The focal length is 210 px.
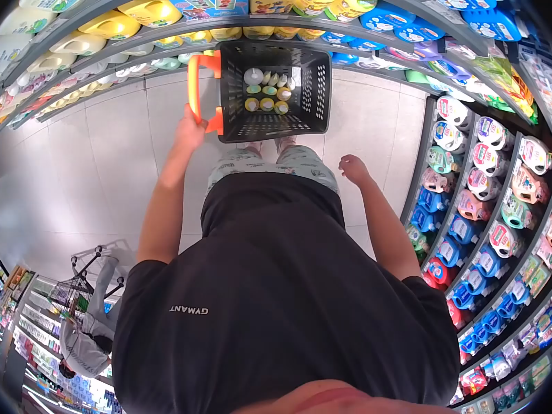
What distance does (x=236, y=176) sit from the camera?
55.8 cm

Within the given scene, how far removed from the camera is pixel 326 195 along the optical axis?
1.829 ft

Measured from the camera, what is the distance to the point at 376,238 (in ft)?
1.516

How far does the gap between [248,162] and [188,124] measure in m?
0.238

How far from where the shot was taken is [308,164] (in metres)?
0.672

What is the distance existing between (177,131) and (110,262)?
6.899 ft

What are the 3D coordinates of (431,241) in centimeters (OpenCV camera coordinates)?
(147.3, 33.1, 160.1)

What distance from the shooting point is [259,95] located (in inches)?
44.06

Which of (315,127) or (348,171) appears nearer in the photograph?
(348,171)

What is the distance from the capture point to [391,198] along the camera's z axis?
1721 mm

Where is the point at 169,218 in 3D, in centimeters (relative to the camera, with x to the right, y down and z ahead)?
(-21.1, 2.4, 38.3)

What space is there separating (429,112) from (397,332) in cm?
182.8

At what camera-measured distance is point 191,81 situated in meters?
0.422

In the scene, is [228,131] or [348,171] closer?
[348,171]

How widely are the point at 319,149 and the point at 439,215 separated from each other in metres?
1.266

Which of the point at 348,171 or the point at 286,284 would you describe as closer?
the point at 286,284

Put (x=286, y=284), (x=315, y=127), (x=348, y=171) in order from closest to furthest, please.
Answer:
(x=286, y=284)
(x=348, y=171)
(x=315, y=127)

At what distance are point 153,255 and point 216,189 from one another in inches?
9.97

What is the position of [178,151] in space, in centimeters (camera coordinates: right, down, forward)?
(-20.7, -11.7, 40.6)

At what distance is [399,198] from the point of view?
1.744 m

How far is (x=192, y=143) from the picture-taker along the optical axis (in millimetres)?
427

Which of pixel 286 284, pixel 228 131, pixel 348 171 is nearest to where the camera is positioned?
pixel 286 284

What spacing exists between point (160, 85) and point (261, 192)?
1.244 meters
